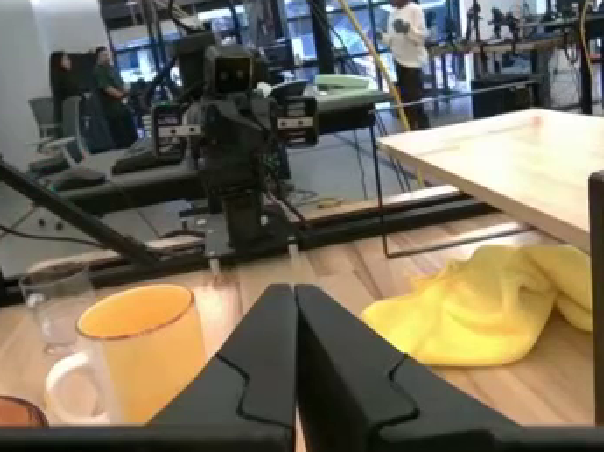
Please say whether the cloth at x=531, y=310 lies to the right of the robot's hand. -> Yep
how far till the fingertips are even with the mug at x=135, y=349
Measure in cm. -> About 22.2 cm
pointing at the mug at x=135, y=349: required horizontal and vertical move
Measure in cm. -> Left by 8.3 cm / down by 16.3 cm
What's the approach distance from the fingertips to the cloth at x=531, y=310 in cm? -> About 30.4 cm
